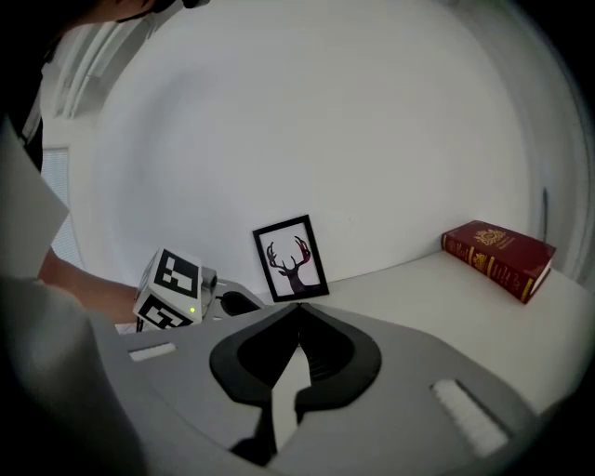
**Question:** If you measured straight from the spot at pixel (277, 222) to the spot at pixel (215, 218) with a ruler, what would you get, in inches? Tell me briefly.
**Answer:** Around 7.7 inches.

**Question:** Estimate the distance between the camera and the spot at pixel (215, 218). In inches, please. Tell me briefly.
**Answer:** Around 14.9 inches.

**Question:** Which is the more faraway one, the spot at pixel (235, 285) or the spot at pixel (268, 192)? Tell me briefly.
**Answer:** The spot at pixel (268, 192) sits farther back.

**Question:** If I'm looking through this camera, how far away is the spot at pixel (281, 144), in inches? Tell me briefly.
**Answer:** It's 12.0 inches away.

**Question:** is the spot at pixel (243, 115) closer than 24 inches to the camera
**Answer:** Yes.

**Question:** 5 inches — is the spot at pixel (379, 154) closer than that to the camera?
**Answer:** No.

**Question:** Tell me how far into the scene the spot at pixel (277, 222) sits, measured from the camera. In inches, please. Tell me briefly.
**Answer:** Looks like 13.9 inches.

